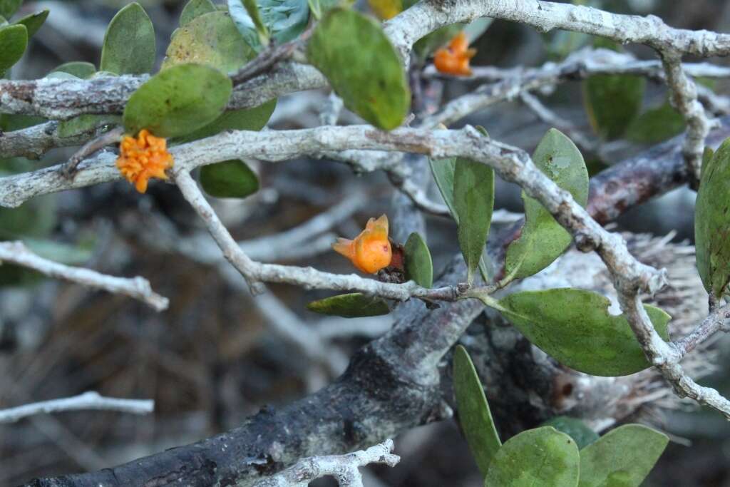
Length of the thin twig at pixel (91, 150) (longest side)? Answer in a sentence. The length of the thin twig at pixel (91, 150) is about 1.9 centimeters.
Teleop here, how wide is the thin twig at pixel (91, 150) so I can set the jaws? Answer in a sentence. The estimated width of the thin twig at pixel (91, 150) is 0.3 centimeters.
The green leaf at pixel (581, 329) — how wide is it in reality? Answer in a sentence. The physical width of the green leaf at pixel (581, 329) comes out to 2.0 centimeters.
